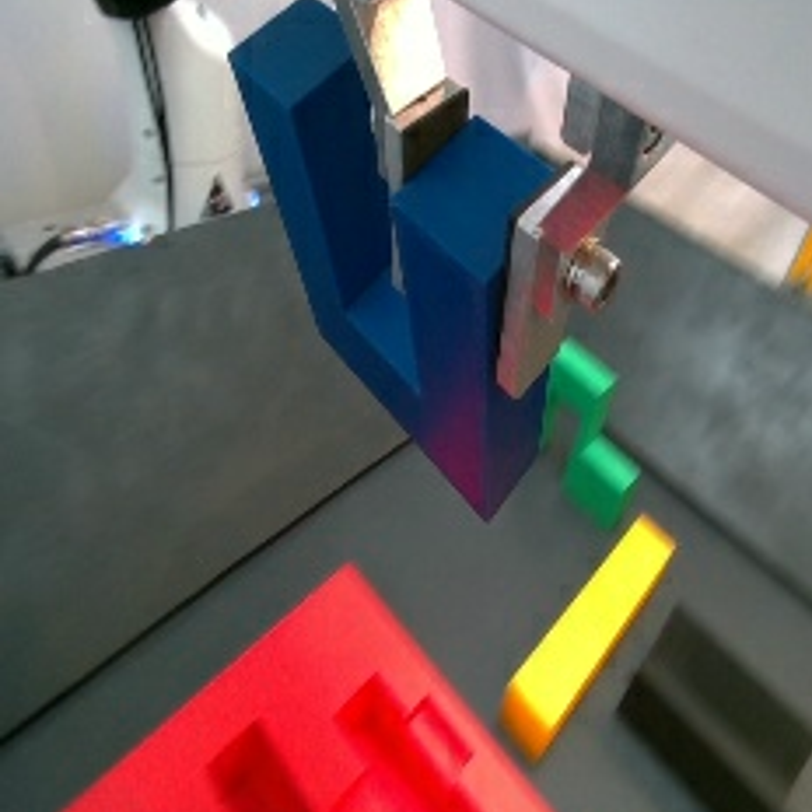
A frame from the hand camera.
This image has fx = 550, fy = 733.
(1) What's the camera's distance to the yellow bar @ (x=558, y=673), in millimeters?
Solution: 401
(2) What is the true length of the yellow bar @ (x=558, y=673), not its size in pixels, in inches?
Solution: 8.0
